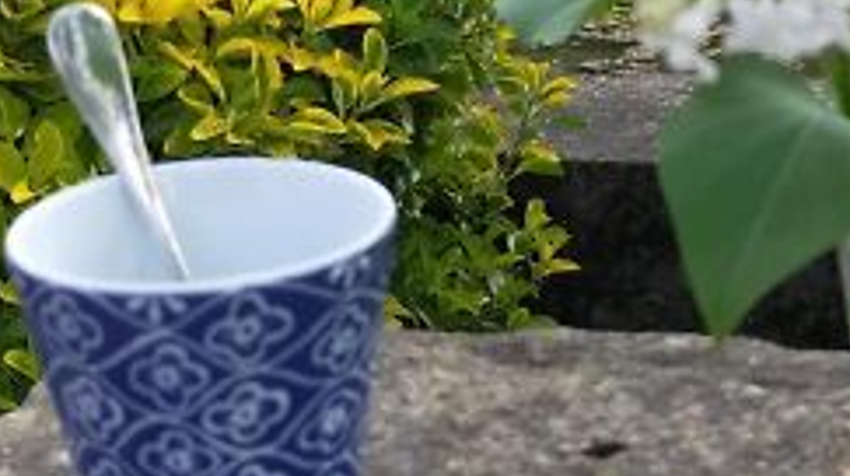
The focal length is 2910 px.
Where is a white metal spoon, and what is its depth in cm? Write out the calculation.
Location: (110, 110)
Opposite edges: (68, 8), (183, 278)
Apparent span = sqrt((183 - 68)^2 + (278 - 8)^2) = 293 px
True span ≈ 6.3 cm
Distance from the camera = focal length * true span / apparent span = 2910 * 6.3 / 293 = 62.6 cm
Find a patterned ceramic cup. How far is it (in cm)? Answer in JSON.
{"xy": [215, 376], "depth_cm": 57.3}
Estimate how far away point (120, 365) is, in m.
0.572
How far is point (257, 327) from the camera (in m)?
0.573
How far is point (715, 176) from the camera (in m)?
0.530
